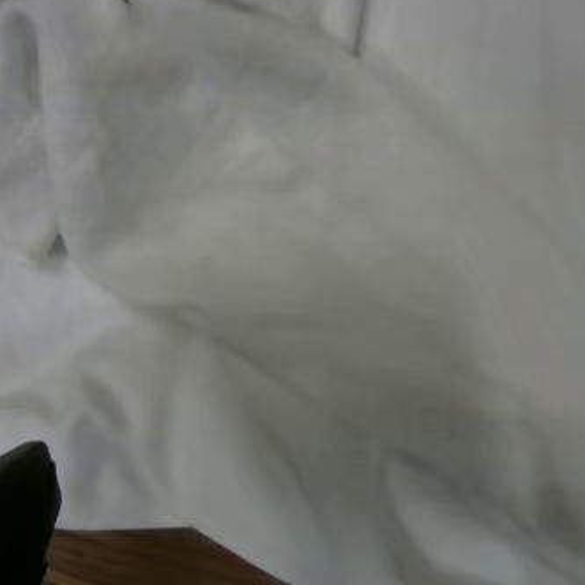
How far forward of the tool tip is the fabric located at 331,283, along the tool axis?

Something like 7.4 centimeters.

